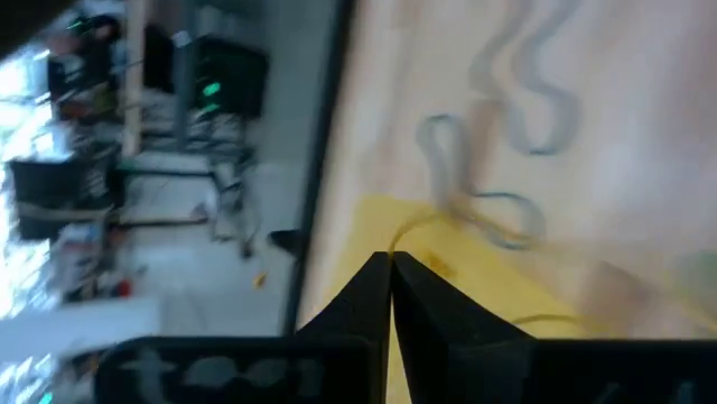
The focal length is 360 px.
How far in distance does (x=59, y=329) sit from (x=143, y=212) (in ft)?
4.771

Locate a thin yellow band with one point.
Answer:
(399, 233)

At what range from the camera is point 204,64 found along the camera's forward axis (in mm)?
2382

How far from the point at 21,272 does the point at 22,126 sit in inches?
49.98

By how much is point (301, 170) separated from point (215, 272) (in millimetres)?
1969

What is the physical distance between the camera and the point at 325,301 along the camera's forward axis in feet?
1.532

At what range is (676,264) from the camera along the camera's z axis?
0.190 meters

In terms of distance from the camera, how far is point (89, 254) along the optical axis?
3.166 meters

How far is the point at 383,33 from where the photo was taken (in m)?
0.372

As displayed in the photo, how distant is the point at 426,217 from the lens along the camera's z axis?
32.8cm

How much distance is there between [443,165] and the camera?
1.025ft

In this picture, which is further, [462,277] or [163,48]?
[163,48]

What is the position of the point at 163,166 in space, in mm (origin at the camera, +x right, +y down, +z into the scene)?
(-1643, -322, 2994)

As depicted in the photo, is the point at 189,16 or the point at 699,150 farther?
the point at 189,16

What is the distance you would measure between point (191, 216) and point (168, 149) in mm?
823

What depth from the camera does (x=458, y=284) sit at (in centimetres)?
30.0

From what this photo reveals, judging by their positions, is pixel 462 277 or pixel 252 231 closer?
pixel 462 277

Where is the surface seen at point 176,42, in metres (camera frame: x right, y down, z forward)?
(-1.222, -1.081, 2.382)
